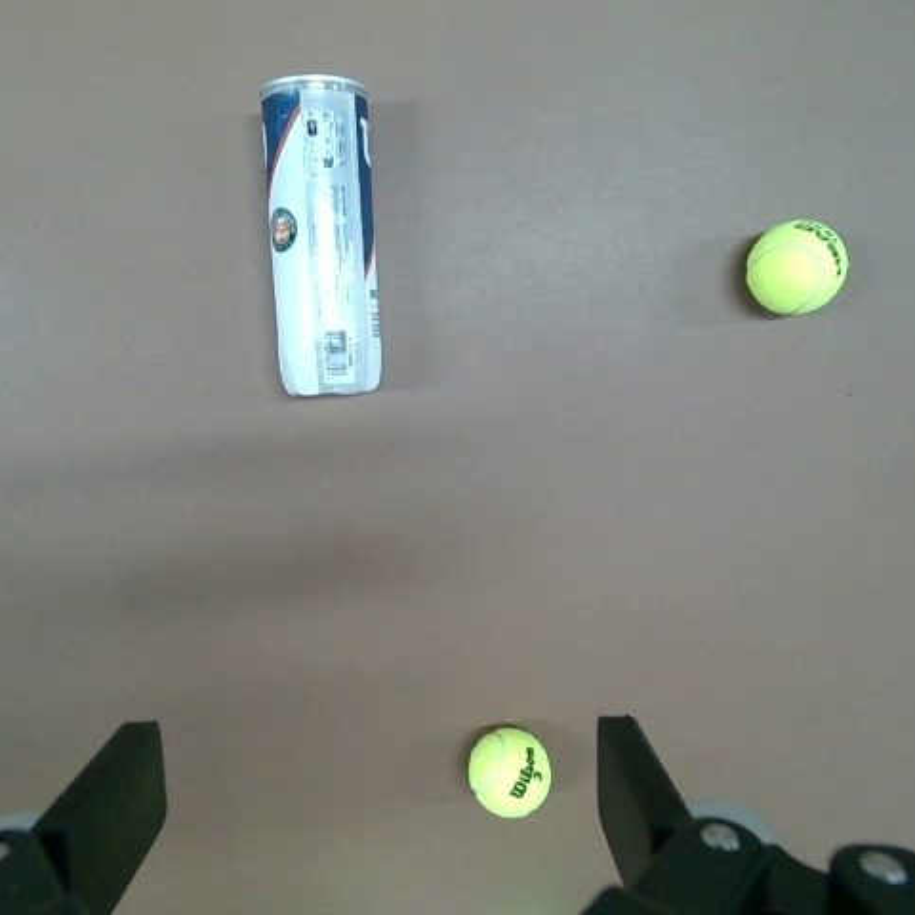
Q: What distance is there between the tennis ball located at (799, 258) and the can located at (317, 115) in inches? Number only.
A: 13.5
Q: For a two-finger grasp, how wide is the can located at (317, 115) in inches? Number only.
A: 2.8
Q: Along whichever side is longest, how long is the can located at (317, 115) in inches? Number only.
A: 8.3
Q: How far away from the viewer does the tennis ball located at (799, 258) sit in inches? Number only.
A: 20.0
